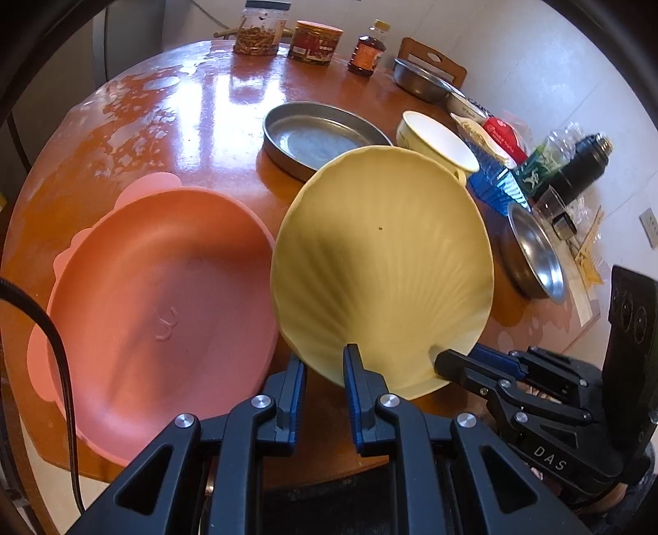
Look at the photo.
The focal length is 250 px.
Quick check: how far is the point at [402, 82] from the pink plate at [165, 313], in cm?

Around 64.9 cm, point to point.

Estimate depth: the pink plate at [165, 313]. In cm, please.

12.1 cm from the camera.

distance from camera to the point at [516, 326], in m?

It's about 0.217 m away.

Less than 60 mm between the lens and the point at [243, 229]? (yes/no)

no

